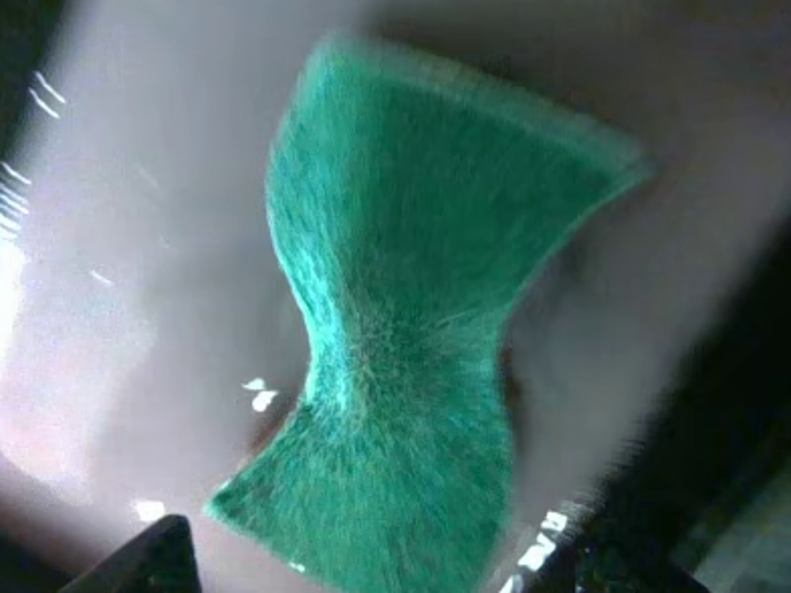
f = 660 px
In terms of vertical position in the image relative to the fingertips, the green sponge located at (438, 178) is further up.
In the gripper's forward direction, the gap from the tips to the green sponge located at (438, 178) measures 0.055 meters.
